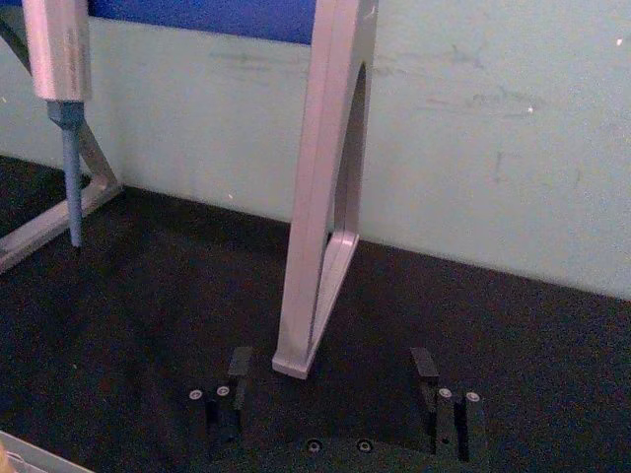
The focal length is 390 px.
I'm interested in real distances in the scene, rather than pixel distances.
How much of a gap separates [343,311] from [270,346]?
0.222 feet

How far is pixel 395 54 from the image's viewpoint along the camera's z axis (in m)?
0.303

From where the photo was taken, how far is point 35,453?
221 mm

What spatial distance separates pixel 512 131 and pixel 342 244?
17.2 cm

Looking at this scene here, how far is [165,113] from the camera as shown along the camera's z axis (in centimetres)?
39.7

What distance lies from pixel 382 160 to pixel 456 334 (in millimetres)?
163

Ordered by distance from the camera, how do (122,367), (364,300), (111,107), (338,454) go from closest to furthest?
(338,454) → (122,367) → (364,300) → (111,107)

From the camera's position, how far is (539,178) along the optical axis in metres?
0.324

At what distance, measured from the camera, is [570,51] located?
270 millimetres

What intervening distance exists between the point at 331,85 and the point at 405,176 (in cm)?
18.1

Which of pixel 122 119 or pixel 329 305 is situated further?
pixel 122 119

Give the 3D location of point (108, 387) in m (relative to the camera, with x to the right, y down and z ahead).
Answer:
(-0.137, 0.101, 0.258)

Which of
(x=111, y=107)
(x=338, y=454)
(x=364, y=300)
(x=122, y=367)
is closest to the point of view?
(x=338, y=454)

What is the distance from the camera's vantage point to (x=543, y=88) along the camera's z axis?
287 mm

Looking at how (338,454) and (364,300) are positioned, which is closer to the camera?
(338,454)

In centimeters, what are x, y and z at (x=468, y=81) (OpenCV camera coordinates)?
(12.1, -12.1, 29.9)

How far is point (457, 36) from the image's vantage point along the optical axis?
28.4cm

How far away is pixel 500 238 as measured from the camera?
14.28 inches

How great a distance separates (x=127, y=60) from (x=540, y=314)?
17.67 inches

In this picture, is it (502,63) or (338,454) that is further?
(502,63)

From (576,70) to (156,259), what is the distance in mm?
373

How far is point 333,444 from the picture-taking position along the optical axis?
103mm

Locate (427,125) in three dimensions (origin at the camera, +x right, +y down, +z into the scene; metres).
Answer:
(0.096, -0.094, 0.326)
